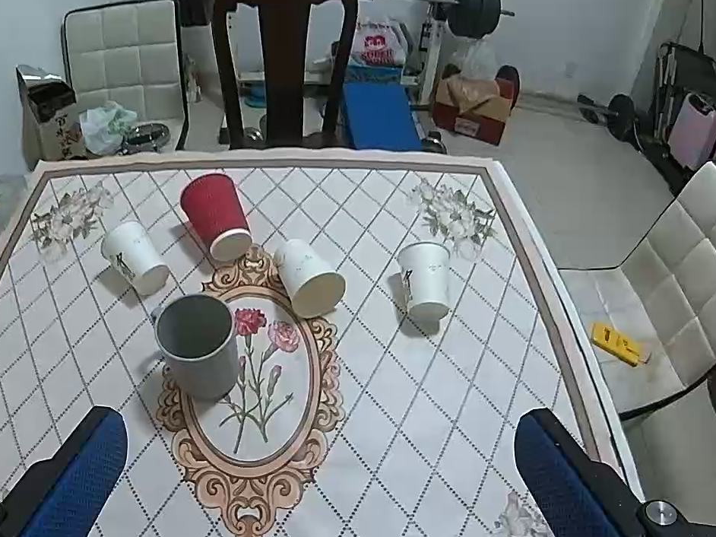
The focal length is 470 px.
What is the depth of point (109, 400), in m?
0.51
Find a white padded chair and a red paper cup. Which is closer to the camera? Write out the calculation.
White padded chair: at (704, 284), depth: about 83.3 cm
Red paper cup: at (217, 214), depth: about 63.5 cm
Depths: 63.5 < 83.3
Answer: red paper cup
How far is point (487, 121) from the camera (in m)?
2.19
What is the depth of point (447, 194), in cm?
79.5
